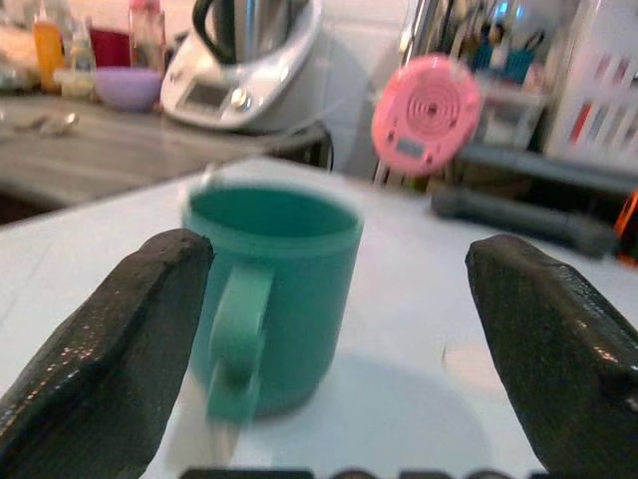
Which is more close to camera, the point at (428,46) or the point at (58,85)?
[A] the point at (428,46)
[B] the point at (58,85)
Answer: [A]
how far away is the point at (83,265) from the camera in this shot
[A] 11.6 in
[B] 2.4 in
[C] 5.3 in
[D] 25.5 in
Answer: [A]
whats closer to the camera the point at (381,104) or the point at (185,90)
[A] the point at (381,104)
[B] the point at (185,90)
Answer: [A]
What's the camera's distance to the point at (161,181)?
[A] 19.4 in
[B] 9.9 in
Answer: [A]
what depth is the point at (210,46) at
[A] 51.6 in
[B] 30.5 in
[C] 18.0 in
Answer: [B]
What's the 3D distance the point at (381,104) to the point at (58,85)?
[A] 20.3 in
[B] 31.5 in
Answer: [B]
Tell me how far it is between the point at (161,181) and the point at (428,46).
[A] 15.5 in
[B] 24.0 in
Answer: [A]
